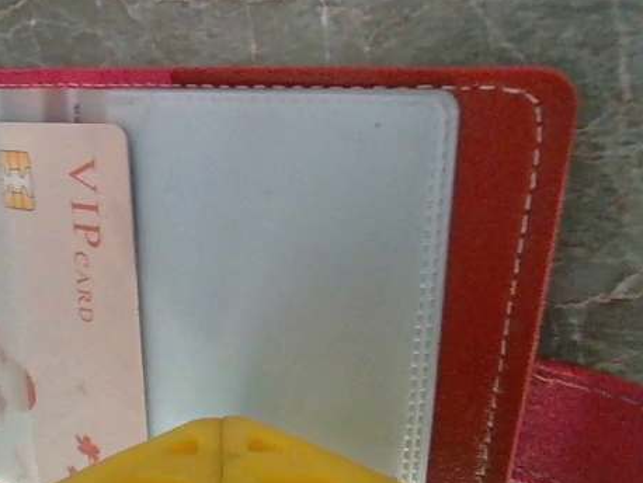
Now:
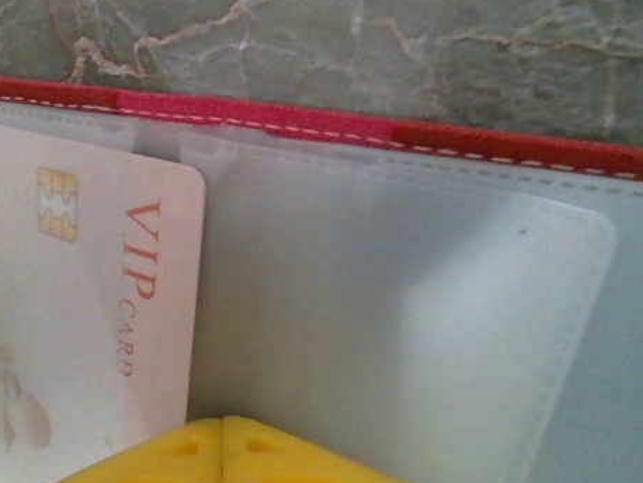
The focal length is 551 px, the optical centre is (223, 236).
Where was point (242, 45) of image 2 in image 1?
[32, 22]
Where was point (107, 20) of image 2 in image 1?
out of view
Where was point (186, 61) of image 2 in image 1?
[0, 38]
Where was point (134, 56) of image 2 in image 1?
out of view
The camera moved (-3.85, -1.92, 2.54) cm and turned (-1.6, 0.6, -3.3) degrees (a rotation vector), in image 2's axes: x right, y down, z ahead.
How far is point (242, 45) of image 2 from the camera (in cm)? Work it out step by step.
Same point in image 1: (32, 22)
Lens distortion: small
Without the rotation = (32, 22) rotated by (1.6, -0.6, 3.3) degrees = (37, -8)
Disparity in x = 37 − 242 = -205 px
Pixels from centre = 37 − 223 = -186 px
Depth = (focal length × move right − pixels from centre × move ahead) / disparity = (551 × (-3.85) − (-186) × 2.54) / (-205) = (-2121.35 − (-472.44)) / (-205) = -1648.91 / (-205) = 8.0 cm
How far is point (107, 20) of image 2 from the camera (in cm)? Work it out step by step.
Same point in image 1: out of view, so can't triangulate
Depth by eye ≈ 8.8 cm
